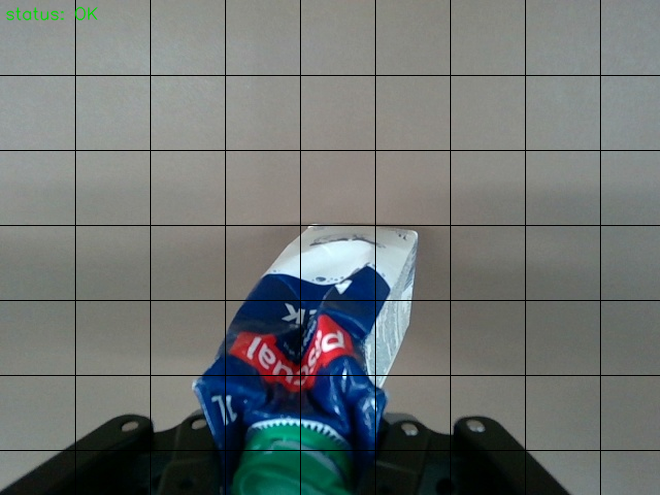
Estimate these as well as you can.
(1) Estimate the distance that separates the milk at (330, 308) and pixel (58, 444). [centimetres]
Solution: 43.7 centimetres.
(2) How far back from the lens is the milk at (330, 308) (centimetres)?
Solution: 12.9 centimetres.
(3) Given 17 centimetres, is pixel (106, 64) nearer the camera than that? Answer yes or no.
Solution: No.
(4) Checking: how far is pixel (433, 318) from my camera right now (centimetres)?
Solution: 32.4 centimetres.
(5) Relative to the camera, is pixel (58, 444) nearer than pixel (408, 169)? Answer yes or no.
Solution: No.
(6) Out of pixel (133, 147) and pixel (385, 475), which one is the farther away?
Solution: Pixel (133, 147).
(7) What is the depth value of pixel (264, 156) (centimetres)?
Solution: 30.0 centimetres.
